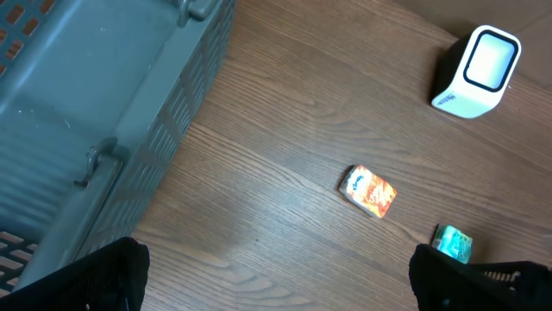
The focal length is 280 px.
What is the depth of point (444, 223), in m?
0.465
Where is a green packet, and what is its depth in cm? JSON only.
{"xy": [451, 242], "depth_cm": 43.9}
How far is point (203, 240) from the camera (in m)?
0.400
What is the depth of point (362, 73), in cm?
48.4
